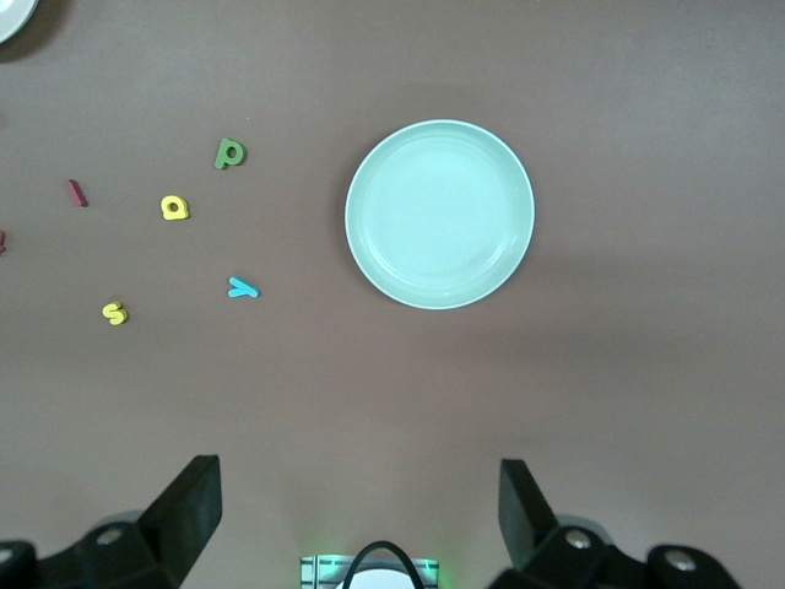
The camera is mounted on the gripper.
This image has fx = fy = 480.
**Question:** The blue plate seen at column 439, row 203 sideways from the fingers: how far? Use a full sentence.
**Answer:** I need to move sideways to line up with the blue plate seen at column 439, row 203, and the move is 2.4 in to the right.

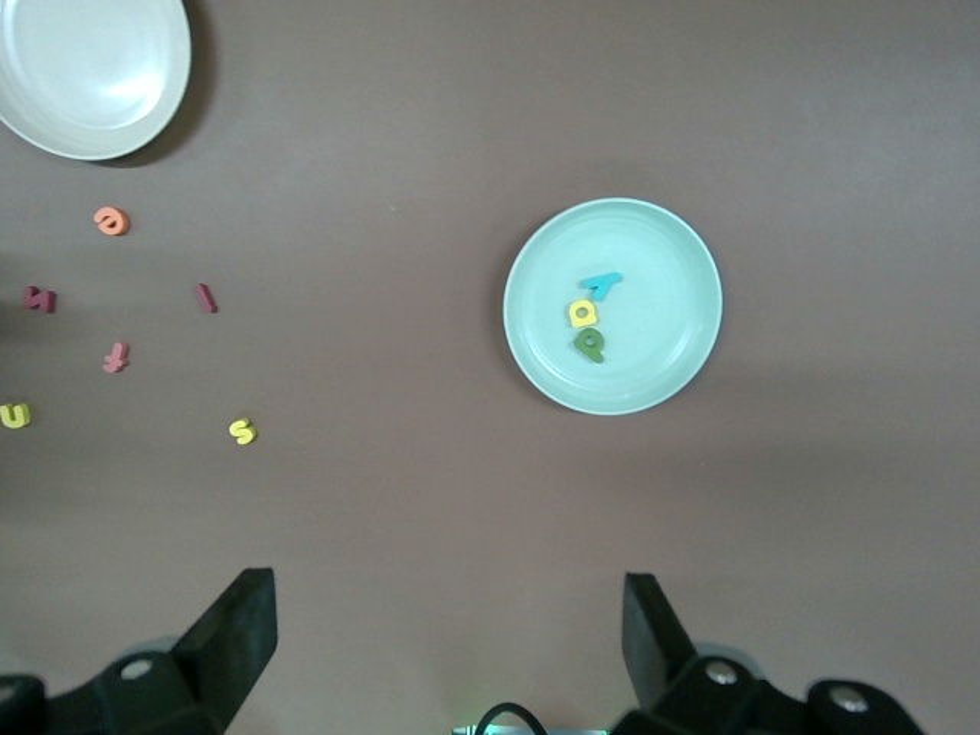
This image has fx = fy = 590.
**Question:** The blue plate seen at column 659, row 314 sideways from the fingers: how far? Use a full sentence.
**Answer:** I need to move sideways to line up with the blue plate seen at column 659, row 314, and the move is 6.7 in to the right.

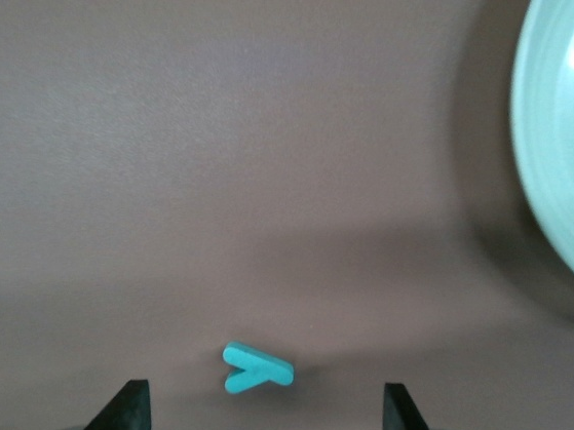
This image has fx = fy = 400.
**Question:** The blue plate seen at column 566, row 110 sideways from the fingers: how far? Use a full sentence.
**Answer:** I need to move sideways to line up with the blue plate seen at column 566, row 110, and the move is 4.8 in to the right.

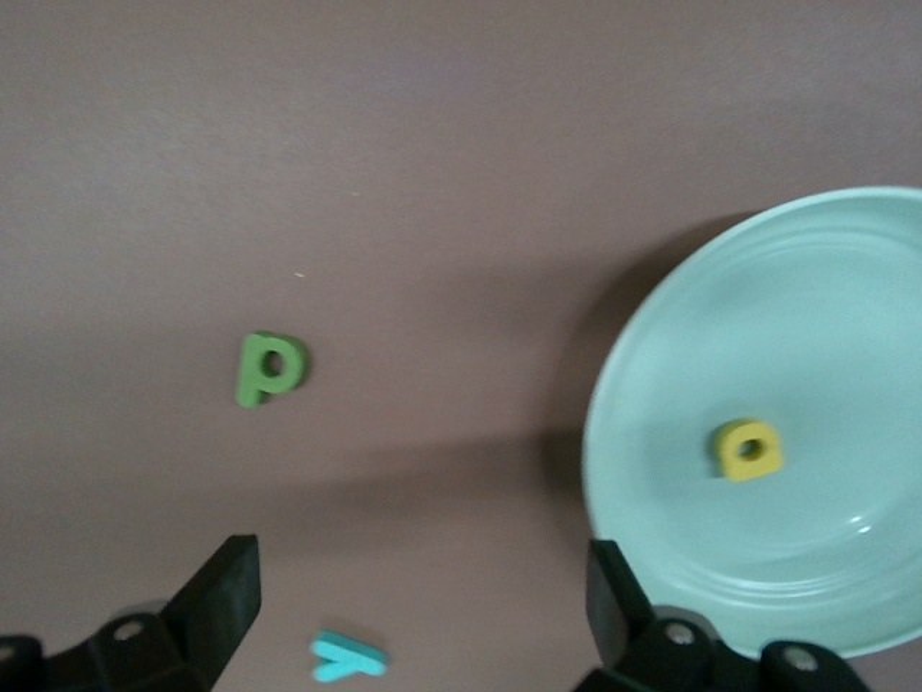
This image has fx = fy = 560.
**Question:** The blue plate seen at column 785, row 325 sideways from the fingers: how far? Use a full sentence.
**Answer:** I need to move sideways to line up with the blue plate seen at column 785, row 325, and the move is 5.6 in to the right.

